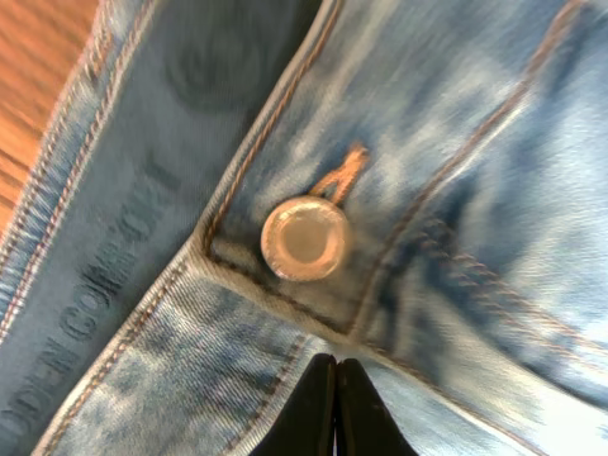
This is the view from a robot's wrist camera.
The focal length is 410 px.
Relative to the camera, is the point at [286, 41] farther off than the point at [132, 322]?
no
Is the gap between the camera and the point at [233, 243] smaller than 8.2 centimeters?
no
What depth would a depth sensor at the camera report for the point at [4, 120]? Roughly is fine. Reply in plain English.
From where the picture was taken, the point at [4, 120] is about 10 centimeters away.
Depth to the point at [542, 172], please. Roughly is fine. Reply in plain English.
Relative to the camera, the point at [542, 172] sits at a depth of 9 centimeters.
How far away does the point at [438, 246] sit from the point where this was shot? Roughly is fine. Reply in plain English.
The distance from the camera to the point at [438, 246] is 10 centimeters.
